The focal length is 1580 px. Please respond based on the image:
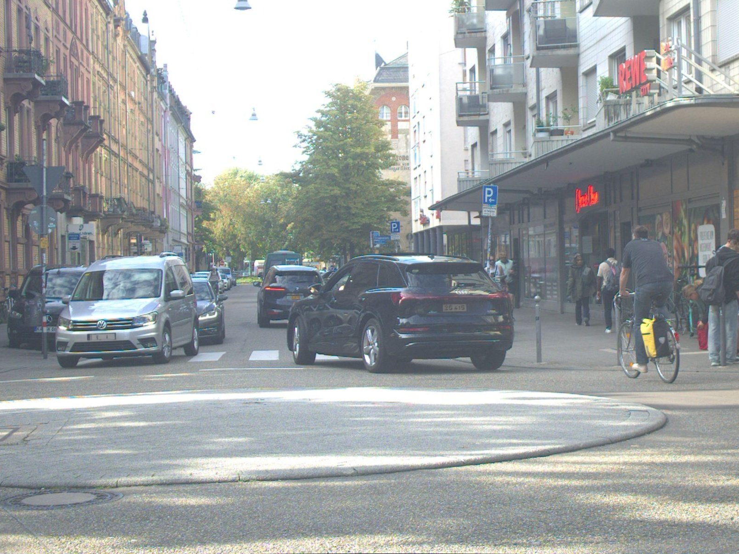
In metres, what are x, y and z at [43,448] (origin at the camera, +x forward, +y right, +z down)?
(12.00, -2.47, 1.29)

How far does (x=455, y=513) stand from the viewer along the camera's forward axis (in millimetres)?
9005

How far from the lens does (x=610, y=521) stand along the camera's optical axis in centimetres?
865

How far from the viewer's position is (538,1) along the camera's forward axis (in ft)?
151

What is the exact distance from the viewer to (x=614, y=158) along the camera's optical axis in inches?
1281

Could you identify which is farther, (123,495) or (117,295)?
(117,295)

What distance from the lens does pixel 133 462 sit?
11.1m

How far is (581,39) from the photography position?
3781cm

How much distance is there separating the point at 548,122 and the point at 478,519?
3695 centimetres

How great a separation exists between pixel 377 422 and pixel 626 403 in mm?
2993

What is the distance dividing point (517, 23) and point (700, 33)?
21842 millimetres

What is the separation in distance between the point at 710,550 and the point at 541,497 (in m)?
1.77

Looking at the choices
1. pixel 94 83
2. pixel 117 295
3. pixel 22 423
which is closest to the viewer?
pixel 22 423

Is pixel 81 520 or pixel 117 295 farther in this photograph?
pixel 117 295

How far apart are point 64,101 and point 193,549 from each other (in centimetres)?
5185

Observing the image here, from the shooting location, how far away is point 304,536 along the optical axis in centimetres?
841

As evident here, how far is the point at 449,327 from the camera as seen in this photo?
20392 millimetres

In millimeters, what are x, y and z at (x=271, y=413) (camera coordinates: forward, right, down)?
(13647, -843, 1172)

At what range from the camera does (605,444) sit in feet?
38.0

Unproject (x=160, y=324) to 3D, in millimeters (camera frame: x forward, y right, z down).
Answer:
(25203, -3316, 758)

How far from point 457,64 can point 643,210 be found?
126ft

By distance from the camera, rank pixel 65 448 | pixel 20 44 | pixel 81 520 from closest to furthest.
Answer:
1. pixel 81 520
2. pixel 65 448
3. pixel 20 44

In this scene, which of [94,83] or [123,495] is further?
[94,83]
